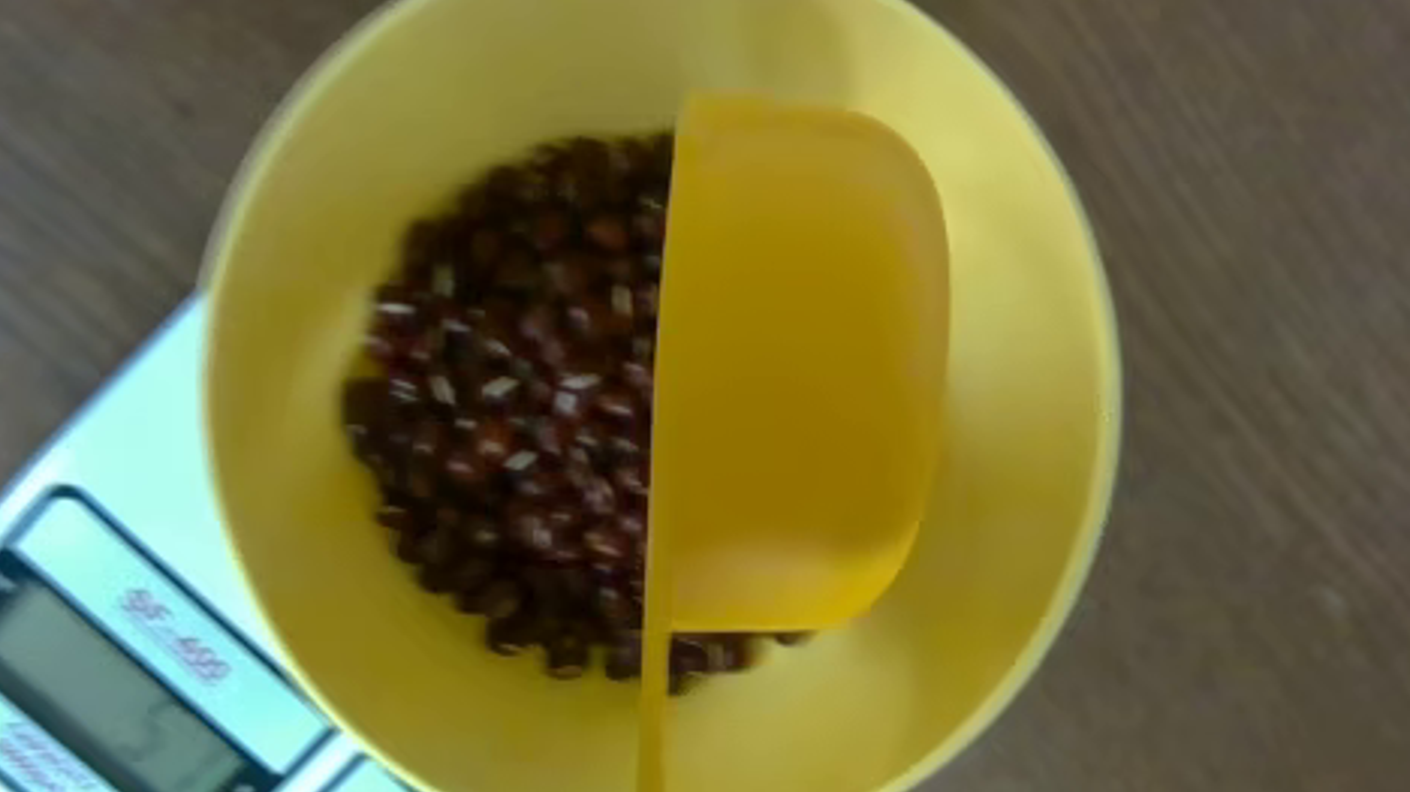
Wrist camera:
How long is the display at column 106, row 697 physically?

Best guess, 5.2 cm.

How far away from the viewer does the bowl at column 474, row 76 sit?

It's 13.4 cm away.

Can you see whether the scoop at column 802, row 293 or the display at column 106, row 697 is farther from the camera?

My answer is the display.

